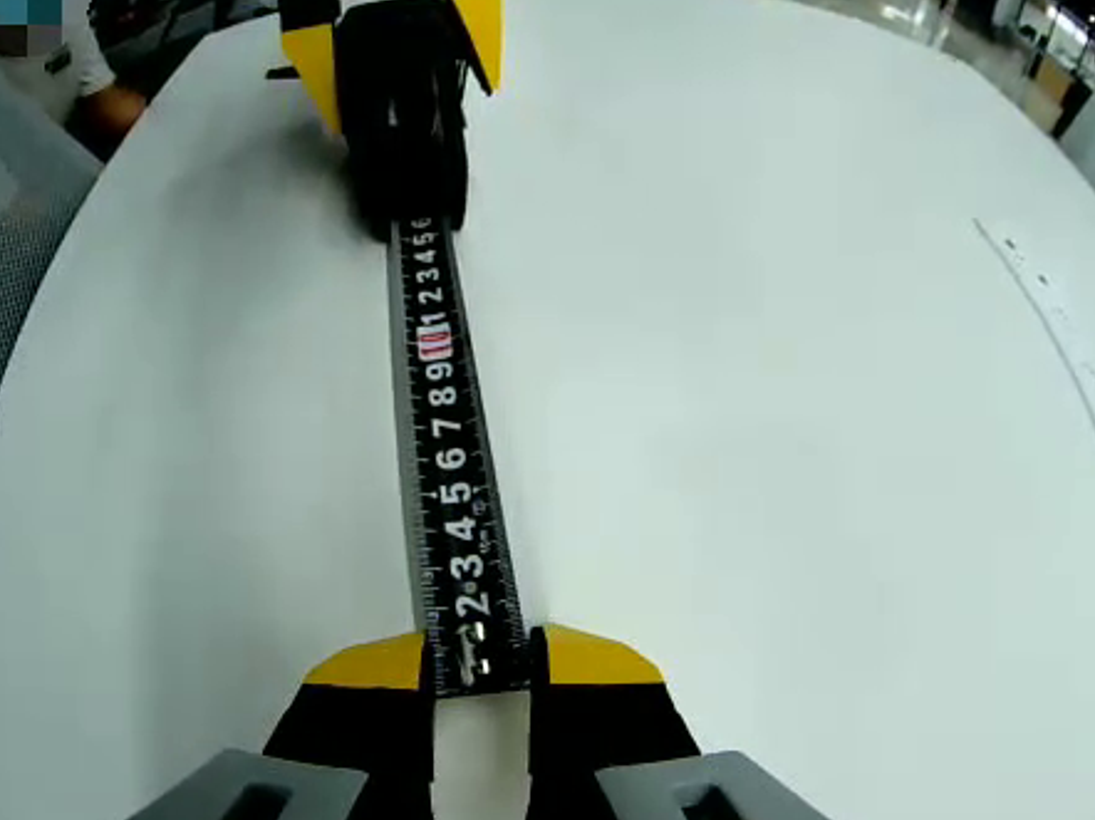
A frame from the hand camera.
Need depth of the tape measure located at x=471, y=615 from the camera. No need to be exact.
5 inches

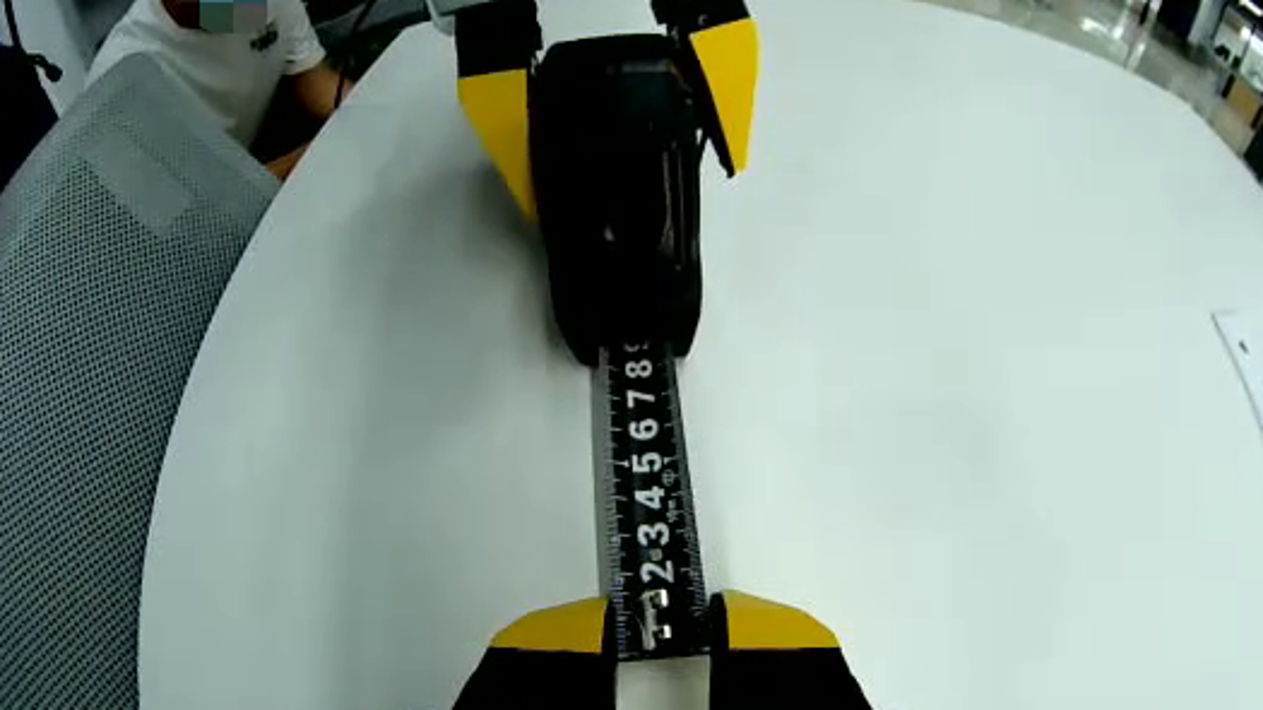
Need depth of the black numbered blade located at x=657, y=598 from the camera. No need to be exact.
4 inches

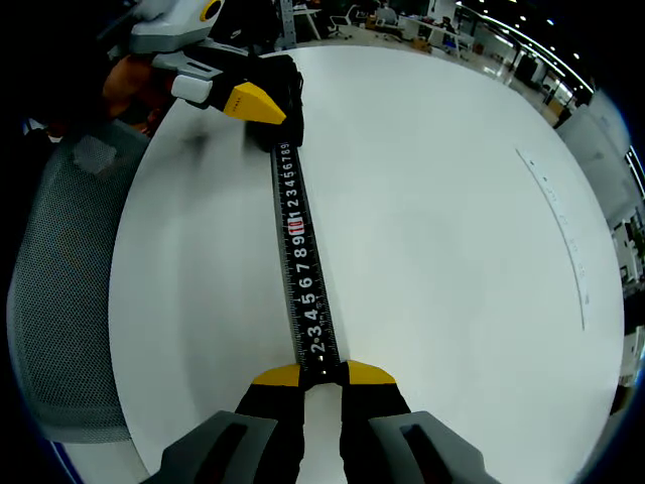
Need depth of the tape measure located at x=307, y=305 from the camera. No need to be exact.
5 inches

